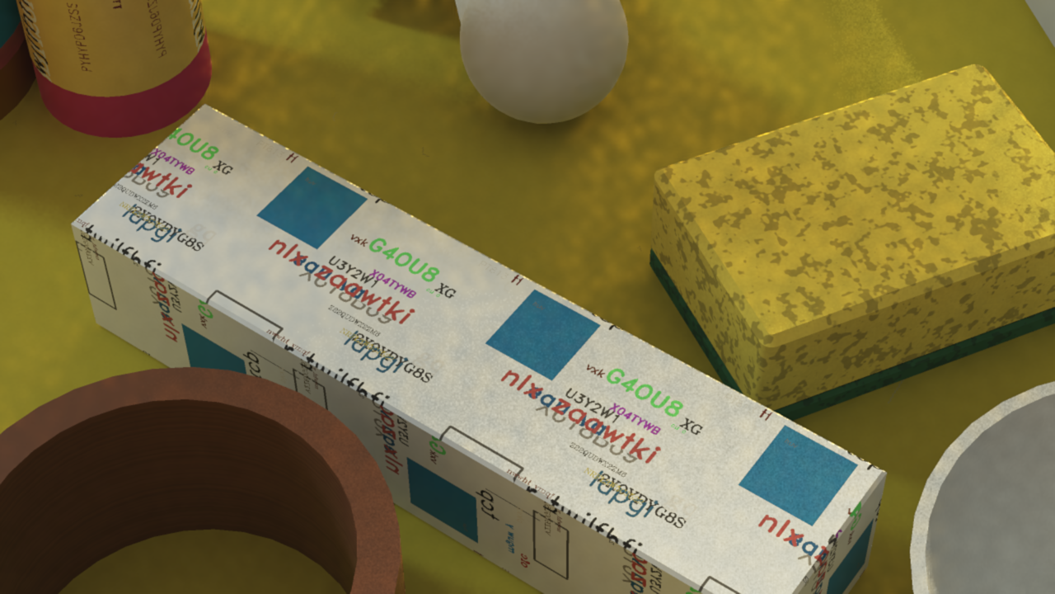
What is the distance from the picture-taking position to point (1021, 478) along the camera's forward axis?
0.472 metres

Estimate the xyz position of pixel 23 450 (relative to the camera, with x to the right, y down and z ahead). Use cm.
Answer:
(-10.1, 3.1, 44.2)

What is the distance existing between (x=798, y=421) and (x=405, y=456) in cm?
9.4

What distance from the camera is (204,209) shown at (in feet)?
1.629

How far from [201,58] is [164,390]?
0.139 metres

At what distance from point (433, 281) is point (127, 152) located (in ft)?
0.382

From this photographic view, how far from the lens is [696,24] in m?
0.587

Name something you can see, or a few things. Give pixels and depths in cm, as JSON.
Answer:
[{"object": "box", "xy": [470, 380], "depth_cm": 46.5}]

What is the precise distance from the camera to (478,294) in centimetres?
48.0

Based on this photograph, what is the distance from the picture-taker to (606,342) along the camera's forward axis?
1.547ft

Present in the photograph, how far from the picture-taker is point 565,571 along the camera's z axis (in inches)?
18.16

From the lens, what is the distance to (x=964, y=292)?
493mm

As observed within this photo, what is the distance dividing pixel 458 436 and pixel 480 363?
2.0 cm

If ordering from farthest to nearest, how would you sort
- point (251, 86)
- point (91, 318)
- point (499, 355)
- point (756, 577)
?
point (251, 86) > point (91, 318) > point (499, 355) > point (756, 577)

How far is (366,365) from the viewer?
46.8 centimetres

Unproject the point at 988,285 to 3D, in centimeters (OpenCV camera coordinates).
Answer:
(10.4, -0.3, 49.5)

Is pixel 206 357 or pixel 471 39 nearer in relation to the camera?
pixel 206 357

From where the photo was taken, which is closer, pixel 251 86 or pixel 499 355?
pixel 499 355
